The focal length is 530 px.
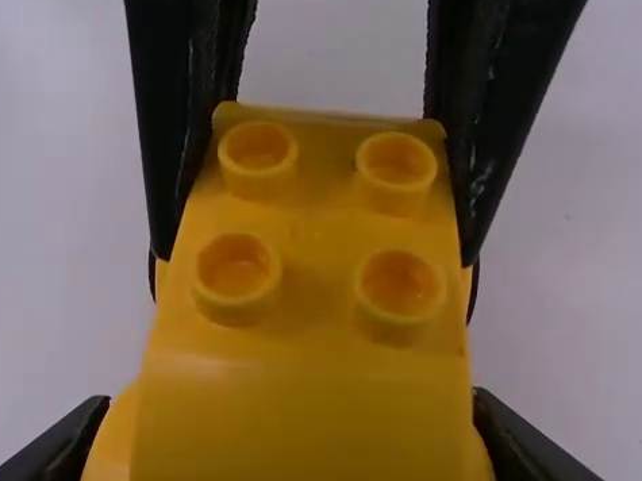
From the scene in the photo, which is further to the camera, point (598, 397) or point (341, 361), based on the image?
point (598, 397)

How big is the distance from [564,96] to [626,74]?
1.04 inches

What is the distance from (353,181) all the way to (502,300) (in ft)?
0.233

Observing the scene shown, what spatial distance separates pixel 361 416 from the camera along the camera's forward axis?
0.182ft

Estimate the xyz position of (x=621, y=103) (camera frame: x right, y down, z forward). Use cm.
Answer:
(9.3, -4.3, 17.0)

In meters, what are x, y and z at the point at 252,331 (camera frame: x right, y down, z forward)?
(-0.008, 0.010, 0.058)

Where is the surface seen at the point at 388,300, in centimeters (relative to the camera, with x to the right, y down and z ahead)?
(0.8, 0.7, 6.2)

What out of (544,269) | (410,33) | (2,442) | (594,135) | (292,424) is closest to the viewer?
(292,424)

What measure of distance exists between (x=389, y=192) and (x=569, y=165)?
0.107 m

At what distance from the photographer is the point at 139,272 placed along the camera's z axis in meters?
0.124

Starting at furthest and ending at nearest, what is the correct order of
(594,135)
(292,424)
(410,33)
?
(410,33) → (594,135) → (292,424)

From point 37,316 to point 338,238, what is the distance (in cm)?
8.4

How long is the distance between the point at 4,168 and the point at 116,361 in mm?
69

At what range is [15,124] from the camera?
5.85 inches

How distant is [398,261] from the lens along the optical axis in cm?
6.2

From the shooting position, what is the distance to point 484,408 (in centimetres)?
8.6

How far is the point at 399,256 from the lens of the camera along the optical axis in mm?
62

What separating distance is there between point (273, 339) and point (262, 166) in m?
0.025

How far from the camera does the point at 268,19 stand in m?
0.185

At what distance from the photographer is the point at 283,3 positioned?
19.1 centimetres

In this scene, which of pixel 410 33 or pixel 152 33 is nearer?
pixel 152 33

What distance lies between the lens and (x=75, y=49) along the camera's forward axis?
16.9 cm
